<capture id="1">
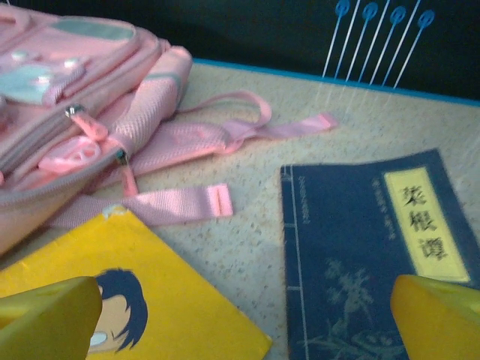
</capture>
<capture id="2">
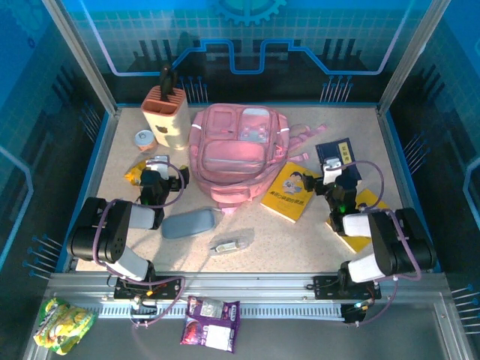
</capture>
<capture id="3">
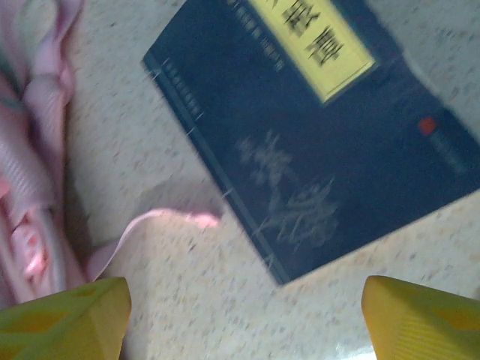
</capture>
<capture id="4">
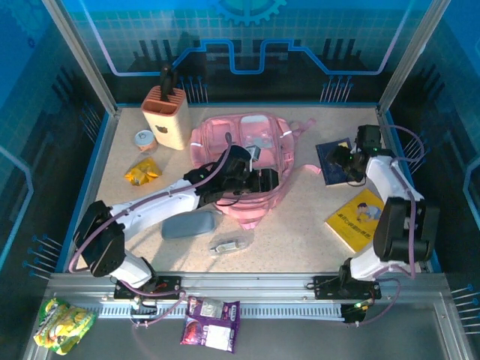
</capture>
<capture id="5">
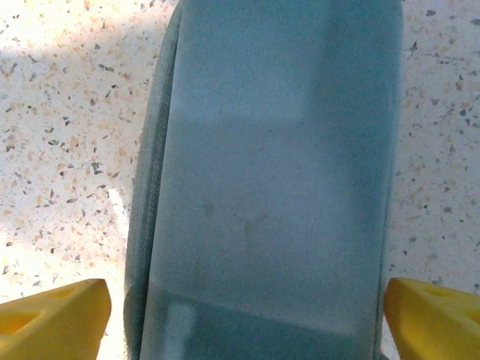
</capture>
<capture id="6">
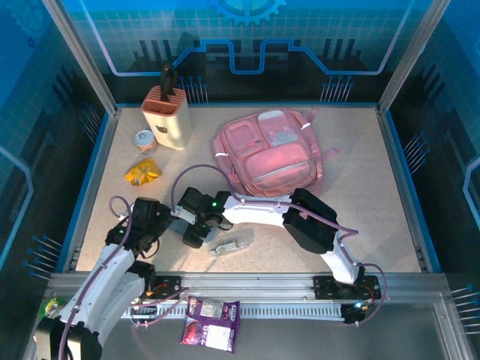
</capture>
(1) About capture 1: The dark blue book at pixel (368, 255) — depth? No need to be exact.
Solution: 20 cm
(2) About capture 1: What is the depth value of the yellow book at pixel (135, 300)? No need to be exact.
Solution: 16 cm
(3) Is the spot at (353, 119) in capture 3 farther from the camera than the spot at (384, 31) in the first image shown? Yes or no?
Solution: no
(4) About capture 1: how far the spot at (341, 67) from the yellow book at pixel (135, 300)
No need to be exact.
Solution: 42 cm
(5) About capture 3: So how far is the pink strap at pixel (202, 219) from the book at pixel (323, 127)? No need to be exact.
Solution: 10 cm
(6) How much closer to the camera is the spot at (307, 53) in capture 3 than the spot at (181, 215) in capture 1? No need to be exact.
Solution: 6 cm
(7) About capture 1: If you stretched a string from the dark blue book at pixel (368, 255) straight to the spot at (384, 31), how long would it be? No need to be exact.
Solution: 34 cm
